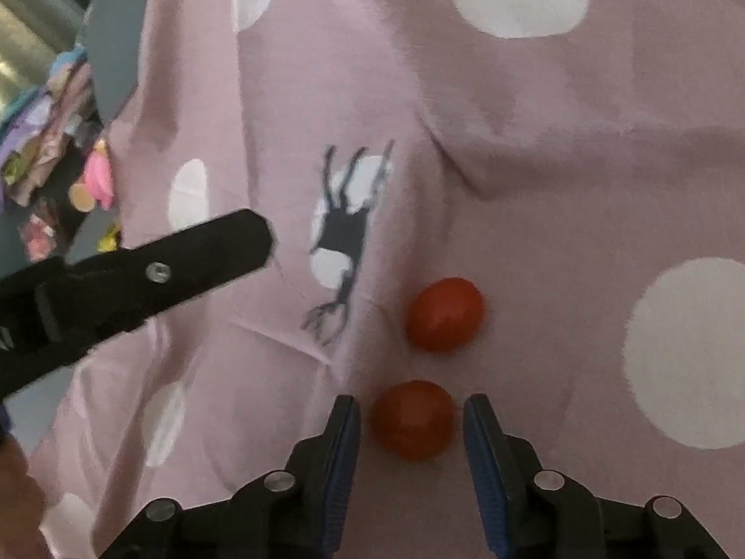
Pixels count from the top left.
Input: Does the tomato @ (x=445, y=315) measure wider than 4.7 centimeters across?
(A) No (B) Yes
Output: A
